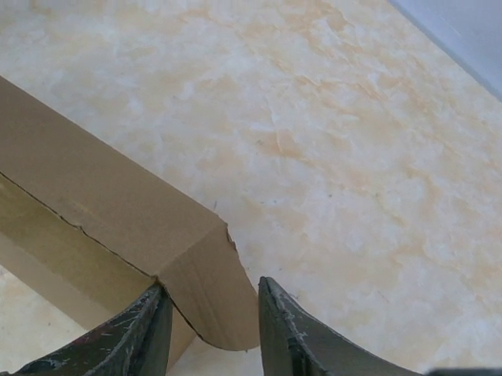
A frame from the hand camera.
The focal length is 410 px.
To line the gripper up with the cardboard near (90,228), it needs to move 0.041 m to the left.
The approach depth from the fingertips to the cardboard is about 0.009 m.
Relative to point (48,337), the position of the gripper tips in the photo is higher.
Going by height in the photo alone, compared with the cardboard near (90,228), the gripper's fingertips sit lower.
